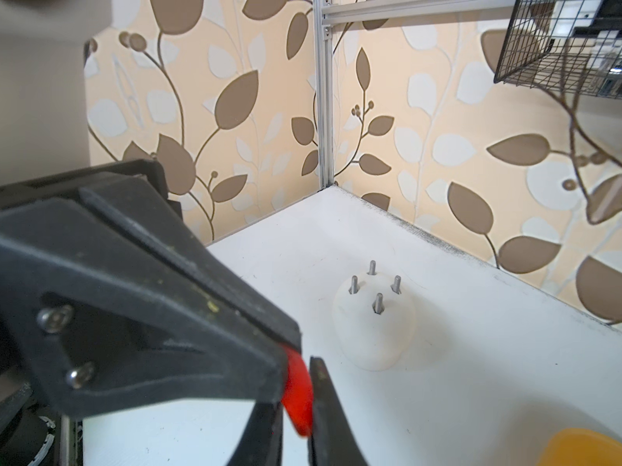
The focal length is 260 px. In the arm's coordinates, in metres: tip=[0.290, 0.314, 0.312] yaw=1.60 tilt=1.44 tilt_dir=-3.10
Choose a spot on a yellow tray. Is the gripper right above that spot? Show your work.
Yellow tray: at (578, 447)
Going straight down, the gripper lands at: (294, 376)
Offset right in the picture ≈ 0.270 m
Offset up in the picture ≈ 0.058 m (as if seen from straight overhead; perspective puts the point's pixel below the landing spot)
Picture right, in the arm's axes = (cos(yaw), sin(yaw)) = (cos(1.60), sin(1.60)) = (-0.029, 1.000)
Picture up, in the arm's axes = (-sin(yaw), cos(yaw)) = (-1.000, -0.029)
Move = offset right × picture right + offset up × picture up = 0.270 × (-0.029, 1.000) + 0.058 × (-1.000, -0.029) = (-0.066, 0.268) m
Goal = tip + move = (0.290, 0.314) + (-0.066, 0.268) = (0.224, 0.582) m
Distance to move = √((-0.066)² + 0.268²) = 0.276 m
Lined up (within 0.02 m)? 0.276 ≥ 0.02, so no
